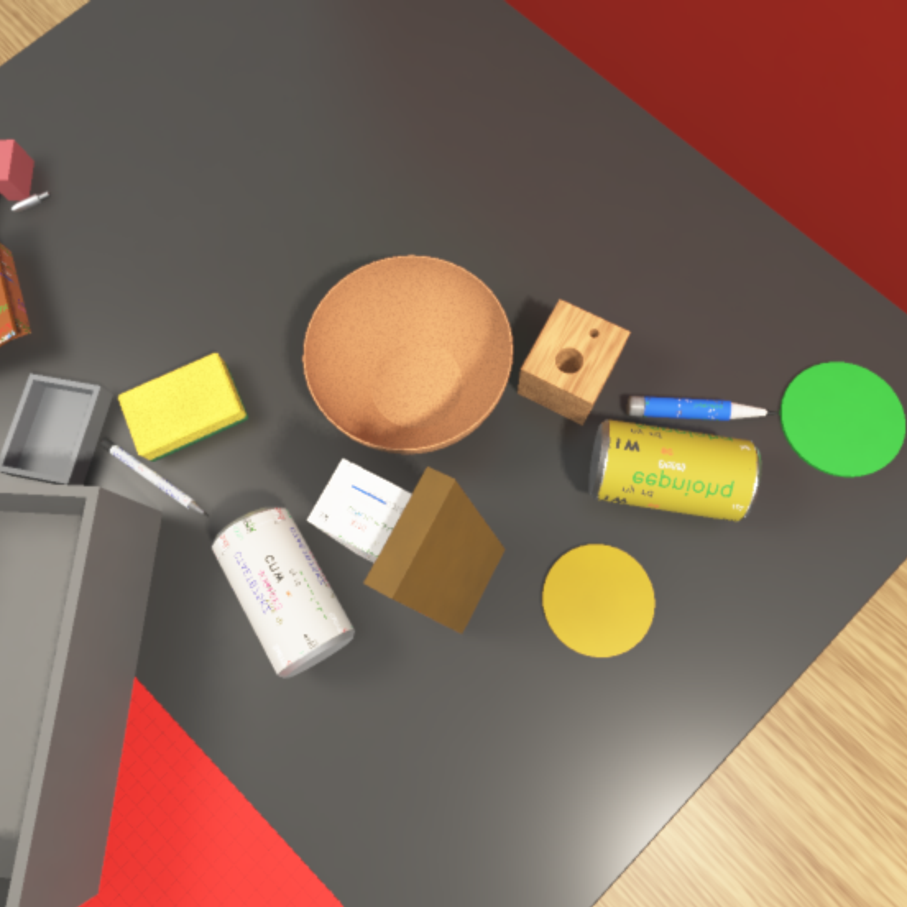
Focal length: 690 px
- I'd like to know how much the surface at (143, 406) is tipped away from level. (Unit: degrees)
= 0
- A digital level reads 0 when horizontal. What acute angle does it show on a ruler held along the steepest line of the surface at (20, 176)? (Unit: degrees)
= 90
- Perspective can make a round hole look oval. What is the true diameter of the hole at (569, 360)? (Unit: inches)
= 0.9
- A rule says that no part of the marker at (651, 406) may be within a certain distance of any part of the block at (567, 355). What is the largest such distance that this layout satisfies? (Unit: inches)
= 1.0
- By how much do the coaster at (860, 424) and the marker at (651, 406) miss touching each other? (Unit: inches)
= 0.3
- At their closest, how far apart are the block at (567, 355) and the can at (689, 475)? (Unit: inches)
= 0.5
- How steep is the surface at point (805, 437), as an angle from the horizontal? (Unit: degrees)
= 0
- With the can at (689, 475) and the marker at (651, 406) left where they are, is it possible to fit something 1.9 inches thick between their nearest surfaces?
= no
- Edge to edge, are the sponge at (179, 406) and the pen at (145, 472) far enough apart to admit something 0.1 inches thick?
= yes
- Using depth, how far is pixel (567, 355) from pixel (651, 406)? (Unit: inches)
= 3.4
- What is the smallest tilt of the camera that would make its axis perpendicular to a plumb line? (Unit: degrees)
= 75
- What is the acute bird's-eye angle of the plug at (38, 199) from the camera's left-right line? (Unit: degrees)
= 28
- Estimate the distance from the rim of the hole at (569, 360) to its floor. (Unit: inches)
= 1.2
